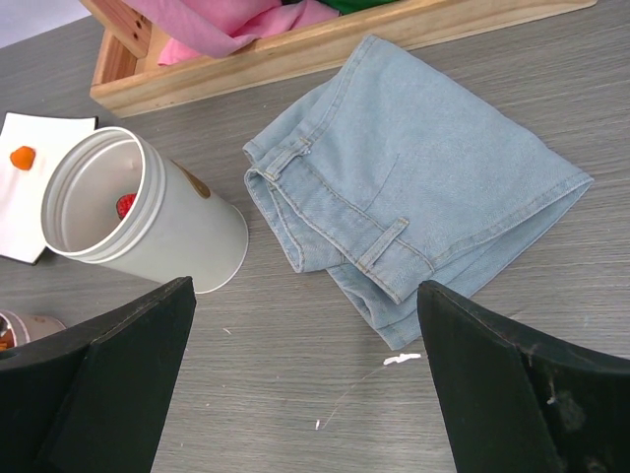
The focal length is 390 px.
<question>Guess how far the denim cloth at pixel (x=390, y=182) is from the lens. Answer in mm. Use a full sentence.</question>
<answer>The denim cloth at pixel (x=390, y=182) lies at roughly 354 millimetres from the camera.</answer>
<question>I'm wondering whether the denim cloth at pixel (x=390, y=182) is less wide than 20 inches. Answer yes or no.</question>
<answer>Yes.</answer>
